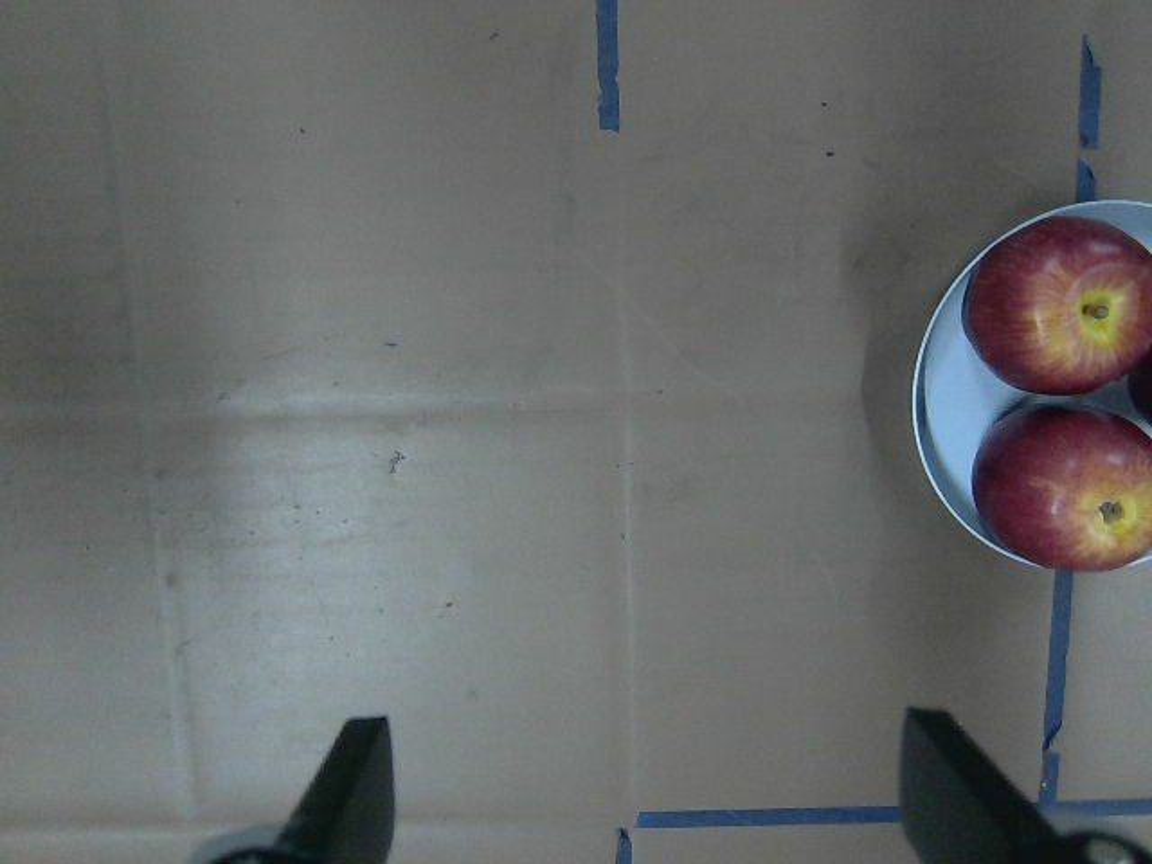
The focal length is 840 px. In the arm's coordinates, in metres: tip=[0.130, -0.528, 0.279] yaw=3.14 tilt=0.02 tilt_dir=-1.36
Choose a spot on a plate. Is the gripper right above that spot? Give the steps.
Plate: at (936, 386)
Where the gripper would land: (609, 501)
Gap right in the picture ≈ 0.163 m
Gap up in the picture ≈ 0.055 m
Picture right, in the arm's axes = (cos(yaw), sin(yaw)) = (cos(3.14), sin(3.14)) = (-1.000, 0.002)
Picture up, in the arm's axes = (-sin(yaw), cos(yaw)) = (-0.002, -1.000)
Move = gap right * picture right + gap up * picture up = 0.163 * (-1.000, 0.002) + 0.055 * (-0.002, -1.000) = (-0.163, -0.055) m
Target = tip + move = (0.130, -0.528) + (-0.163, -0.055) = (-0.033, -0.583) m
Length of the move = sqrt((-0.163)^2 + (-0.055)^2) = 0.172 m
Lined up (within 0.02 m)? 0.172 >= 0.02, so no
